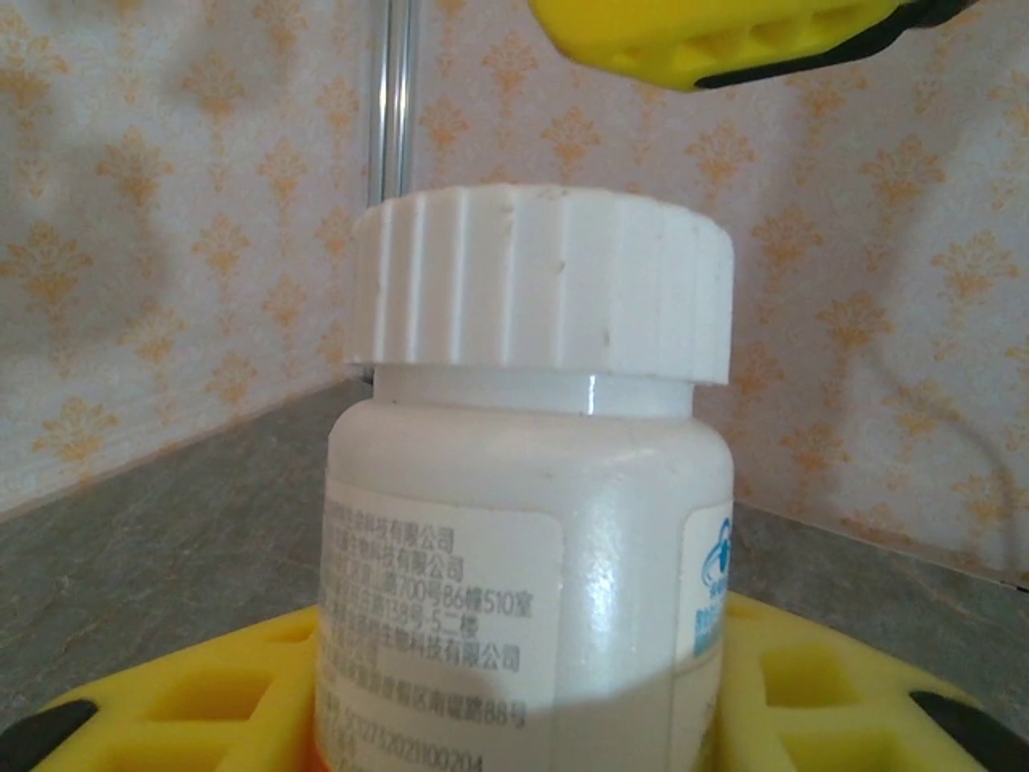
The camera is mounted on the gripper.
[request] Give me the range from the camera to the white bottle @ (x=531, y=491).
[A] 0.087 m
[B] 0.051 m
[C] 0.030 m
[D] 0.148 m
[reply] [B] 0.051 m
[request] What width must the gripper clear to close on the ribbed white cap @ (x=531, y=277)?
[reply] 0.015 m
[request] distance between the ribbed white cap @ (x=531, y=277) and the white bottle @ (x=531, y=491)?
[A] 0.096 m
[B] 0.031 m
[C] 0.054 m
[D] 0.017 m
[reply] [D] 0.017 m
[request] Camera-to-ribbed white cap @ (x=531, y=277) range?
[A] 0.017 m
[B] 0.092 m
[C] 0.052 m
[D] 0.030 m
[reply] [C] 0.052 m
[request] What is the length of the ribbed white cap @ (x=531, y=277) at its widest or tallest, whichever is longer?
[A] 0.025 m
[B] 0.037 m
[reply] [B] 0.037 m
